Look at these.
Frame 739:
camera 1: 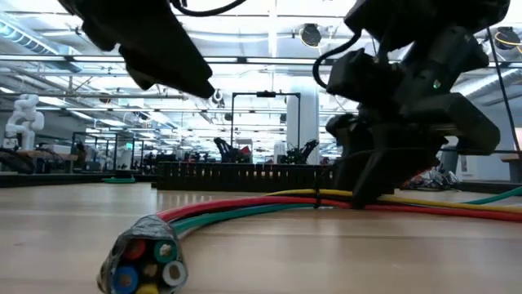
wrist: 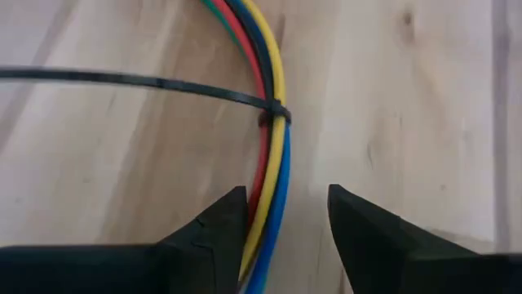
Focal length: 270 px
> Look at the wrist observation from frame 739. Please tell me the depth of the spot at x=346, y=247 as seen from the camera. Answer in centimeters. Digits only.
8.8
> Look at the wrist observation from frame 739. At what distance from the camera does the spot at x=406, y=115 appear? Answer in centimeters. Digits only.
13.7
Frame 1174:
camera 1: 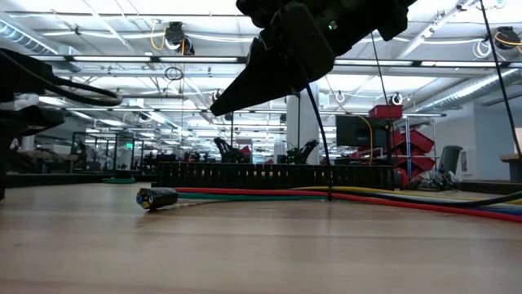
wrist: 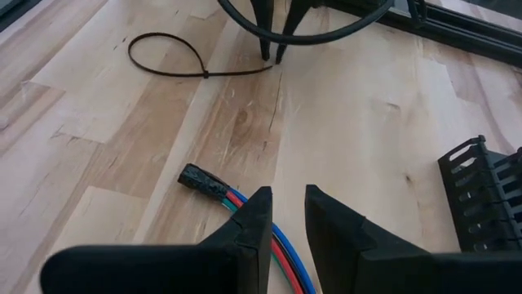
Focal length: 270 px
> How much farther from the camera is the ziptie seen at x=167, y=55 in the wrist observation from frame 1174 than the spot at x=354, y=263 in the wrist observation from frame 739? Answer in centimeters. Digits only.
18.6
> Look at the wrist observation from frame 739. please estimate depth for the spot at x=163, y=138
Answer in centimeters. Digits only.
11.4
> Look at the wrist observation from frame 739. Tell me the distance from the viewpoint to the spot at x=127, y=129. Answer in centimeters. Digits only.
11.3
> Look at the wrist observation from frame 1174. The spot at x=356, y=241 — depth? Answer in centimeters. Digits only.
6.2
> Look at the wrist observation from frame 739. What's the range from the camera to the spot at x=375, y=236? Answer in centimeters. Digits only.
7.0
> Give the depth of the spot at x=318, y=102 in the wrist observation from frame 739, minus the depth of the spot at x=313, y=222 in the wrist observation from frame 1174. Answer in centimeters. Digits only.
4.3
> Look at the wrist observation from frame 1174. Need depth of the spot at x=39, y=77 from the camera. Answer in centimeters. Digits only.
22.3
